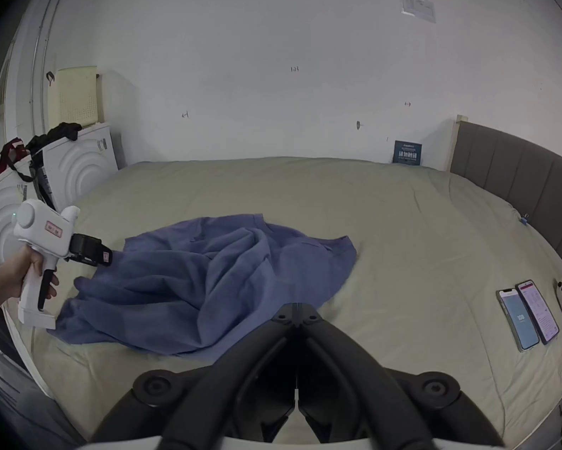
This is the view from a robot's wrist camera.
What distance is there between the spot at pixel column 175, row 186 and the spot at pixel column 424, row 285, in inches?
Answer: Around 30.8 inches
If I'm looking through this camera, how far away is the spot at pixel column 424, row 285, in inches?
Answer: Around 10.7 inches
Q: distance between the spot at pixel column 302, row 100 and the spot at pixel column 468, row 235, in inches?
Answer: Around 35.8 inches
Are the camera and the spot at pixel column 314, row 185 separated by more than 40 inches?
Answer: No
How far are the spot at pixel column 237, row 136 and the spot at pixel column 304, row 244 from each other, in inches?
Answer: Around 35.3 inches
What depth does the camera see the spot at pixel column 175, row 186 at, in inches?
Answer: Around 26.4 inches
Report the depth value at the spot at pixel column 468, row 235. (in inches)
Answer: Around 13.9 inches
